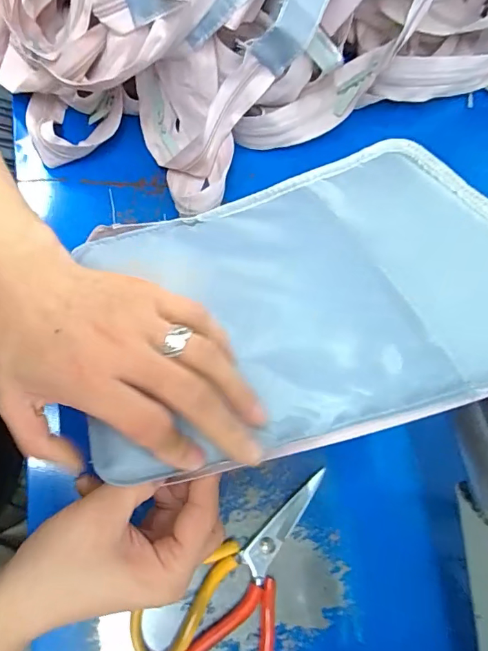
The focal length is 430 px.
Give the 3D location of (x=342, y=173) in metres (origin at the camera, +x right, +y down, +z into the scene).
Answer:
(0.066, -0.117, 0.395)

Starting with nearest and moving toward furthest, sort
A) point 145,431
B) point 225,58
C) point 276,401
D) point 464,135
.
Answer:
1. point 145,431
2. point 276,401
3. point 225,58
4. point 464,135

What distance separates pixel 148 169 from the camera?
450 millimetres

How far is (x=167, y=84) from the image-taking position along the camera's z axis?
44.0cm

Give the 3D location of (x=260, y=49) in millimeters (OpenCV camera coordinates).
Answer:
(2, -222, 394)

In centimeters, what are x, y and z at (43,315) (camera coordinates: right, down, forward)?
(-11.3, -0.4, 21.8)

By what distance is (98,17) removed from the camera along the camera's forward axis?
14.74 inches

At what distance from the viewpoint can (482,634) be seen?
29.2 cm

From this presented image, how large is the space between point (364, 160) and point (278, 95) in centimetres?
12.1

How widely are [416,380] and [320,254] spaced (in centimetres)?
10.7

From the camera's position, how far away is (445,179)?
1.235 feet

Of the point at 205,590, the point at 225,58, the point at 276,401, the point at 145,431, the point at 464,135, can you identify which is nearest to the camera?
the point at 145,431

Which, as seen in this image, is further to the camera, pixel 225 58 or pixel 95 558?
pixel 225 58

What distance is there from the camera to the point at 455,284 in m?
0.30

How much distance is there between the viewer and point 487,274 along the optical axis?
307 mm

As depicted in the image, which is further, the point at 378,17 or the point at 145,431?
the point at 378,17

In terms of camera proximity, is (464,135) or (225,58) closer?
(225,58)

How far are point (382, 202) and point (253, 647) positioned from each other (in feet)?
1.13

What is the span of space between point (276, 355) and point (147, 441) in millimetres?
104

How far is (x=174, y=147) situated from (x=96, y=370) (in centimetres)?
33.3

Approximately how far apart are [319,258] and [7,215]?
8.12 inches

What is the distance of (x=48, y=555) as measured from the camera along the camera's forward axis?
8.05 inches

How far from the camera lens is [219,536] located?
0.27 meters
